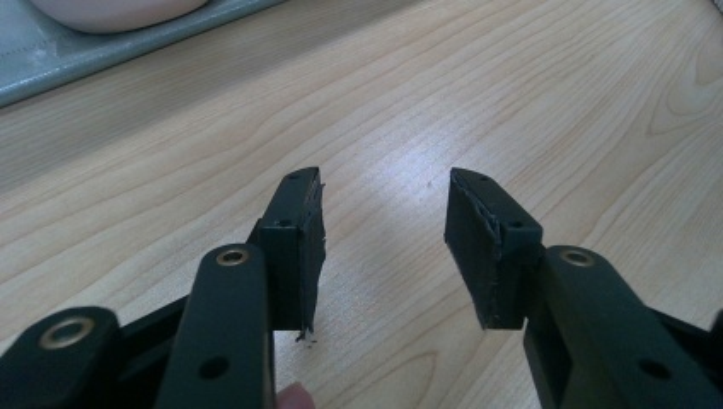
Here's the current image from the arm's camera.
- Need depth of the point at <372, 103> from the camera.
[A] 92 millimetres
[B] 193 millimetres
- B
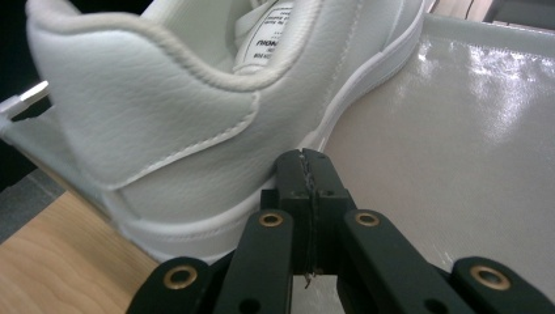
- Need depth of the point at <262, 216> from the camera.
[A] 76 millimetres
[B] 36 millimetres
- A
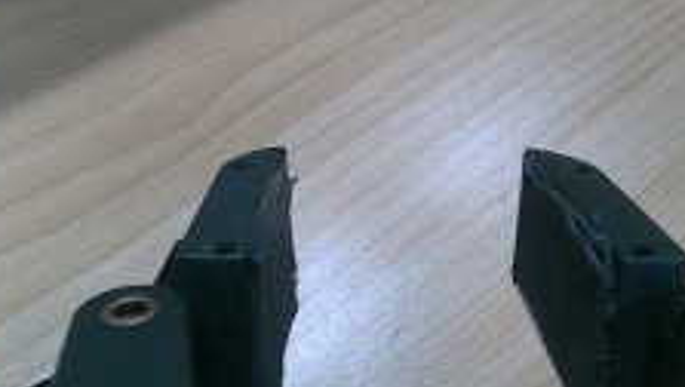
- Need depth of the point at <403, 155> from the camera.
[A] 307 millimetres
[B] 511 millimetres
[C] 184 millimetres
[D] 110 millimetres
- C
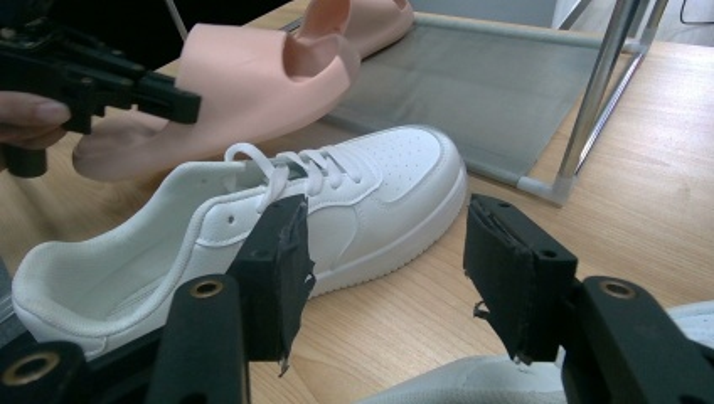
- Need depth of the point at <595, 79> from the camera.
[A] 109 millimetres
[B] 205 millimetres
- B
